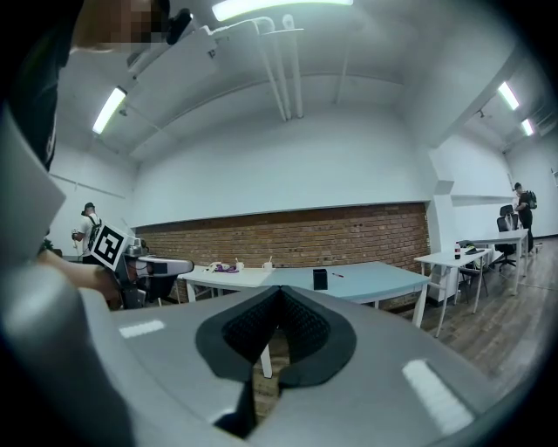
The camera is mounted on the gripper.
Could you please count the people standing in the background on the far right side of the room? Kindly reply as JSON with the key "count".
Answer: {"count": 1}
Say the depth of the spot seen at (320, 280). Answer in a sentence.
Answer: From the lens, the spot seen at (320, 280) is about 0.8 m away.
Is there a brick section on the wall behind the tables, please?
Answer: Yes, there is.
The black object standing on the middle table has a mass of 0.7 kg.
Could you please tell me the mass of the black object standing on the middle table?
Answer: The black object standing on the middle table has a mass of 0.7 kg.
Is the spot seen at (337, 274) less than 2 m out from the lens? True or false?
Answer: true
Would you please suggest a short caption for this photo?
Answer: Gripper's view of a bright workspace
